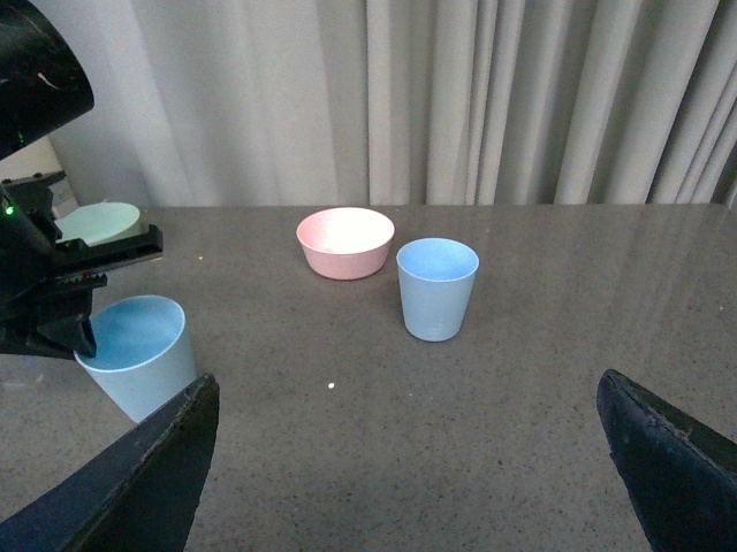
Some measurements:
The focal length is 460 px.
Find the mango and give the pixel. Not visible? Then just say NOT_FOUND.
NOT_FOUND
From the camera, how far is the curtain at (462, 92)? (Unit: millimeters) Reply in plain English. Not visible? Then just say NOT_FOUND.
It's roughly 620 mm from the lens.
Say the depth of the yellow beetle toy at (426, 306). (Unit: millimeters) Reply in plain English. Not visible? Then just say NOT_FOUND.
NOT_FOUND
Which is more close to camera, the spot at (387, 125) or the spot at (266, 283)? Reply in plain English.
The spot at (266, 283) is closer.
